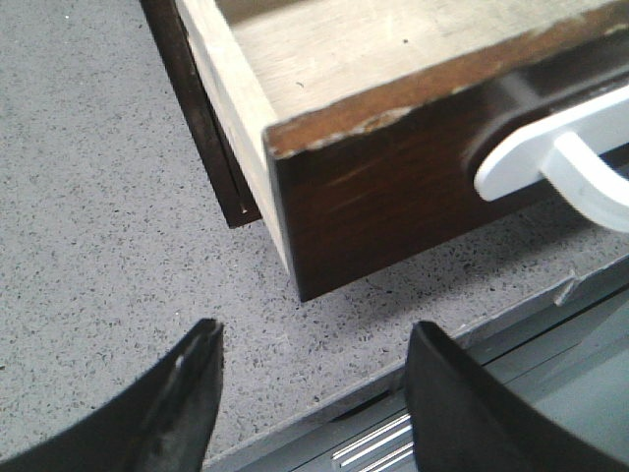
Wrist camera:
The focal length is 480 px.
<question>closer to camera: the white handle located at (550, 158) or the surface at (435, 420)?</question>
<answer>the surface at (435, 420)</answer>
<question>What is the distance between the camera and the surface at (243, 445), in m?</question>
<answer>roughly 0.244 meters</answer>
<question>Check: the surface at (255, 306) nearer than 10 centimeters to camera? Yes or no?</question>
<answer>no</answer>
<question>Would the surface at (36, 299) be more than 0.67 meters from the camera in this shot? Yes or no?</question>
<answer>no</answer>
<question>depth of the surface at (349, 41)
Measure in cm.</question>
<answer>roughly 23.4 centimeters</answer>
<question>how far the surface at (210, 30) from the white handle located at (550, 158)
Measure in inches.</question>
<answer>roughly 4.3 inches</answer>
